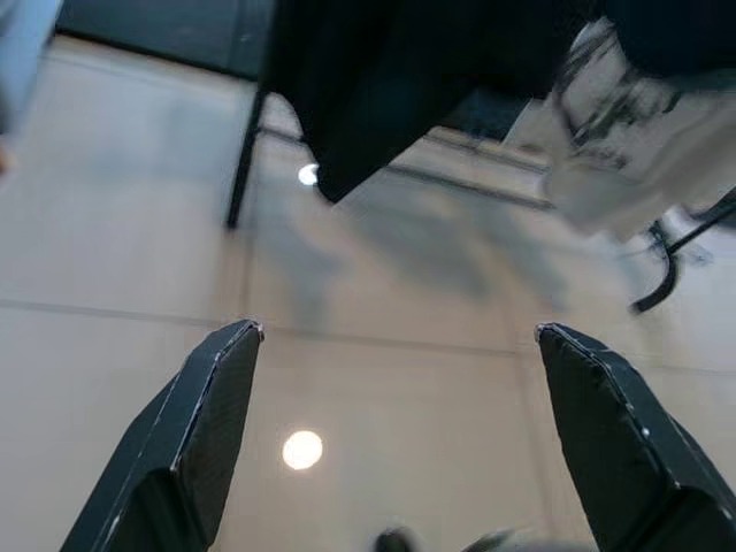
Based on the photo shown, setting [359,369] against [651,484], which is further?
[359,369]

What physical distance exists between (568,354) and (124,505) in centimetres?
8.2

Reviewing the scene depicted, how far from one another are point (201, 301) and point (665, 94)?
90.8cm

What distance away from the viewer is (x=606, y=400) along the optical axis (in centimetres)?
8.1

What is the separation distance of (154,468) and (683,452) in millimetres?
76

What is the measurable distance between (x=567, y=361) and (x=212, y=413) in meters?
0.070

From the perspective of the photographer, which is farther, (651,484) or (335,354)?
(335,354)

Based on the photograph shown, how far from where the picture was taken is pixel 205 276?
0.928 meters

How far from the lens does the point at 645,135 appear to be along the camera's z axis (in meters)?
0.864

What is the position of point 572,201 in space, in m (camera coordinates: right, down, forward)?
(0.454, -0.163, 1.070)

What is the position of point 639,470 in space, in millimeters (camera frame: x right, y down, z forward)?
(41, 30, 71)

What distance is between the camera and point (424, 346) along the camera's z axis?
97.8 cm

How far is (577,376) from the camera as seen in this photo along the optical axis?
91mm

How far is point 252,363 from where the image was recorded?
0.104 metres

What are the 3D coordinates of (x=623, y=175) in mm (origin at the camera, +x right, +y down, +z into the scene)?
(502, -196, 937)

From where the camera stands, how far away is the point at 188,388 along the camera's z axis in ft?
0.259

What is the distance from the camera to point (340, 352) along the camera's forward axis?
0.913 m

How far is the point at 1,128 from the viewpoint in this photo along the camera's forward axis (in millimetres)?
789

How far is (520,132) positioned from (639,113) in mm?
242

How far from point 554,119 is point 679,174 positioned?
0.847 feet
